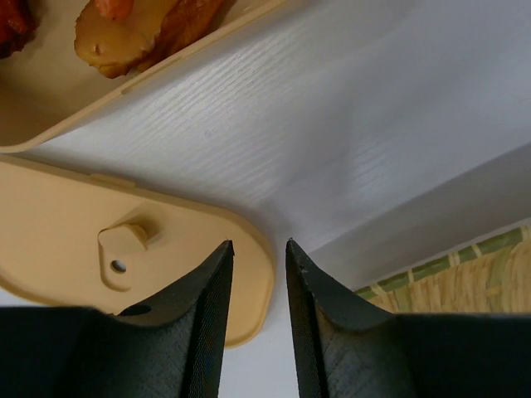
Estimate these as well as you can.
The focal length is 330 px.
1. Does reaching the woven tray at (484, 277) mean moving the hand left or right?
In this image, the woven tray sits on the gripper's right.
